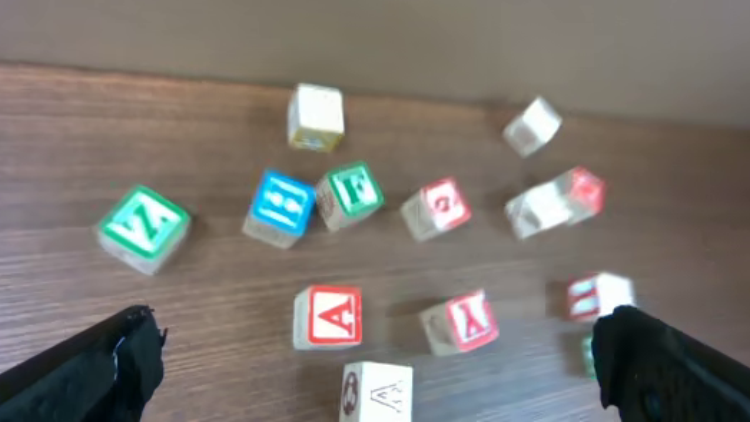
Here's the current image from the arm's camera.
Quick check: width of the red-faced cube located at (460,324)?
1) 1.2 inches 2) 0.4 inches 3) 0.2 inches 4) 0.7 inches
1) 1.2 inches
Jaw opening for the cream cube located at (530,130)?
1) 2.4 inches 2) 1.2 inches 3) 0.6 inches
2) 1.2 inches
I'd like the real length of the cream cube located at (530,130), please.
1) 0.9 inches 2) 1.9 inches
2) 1.9 inches
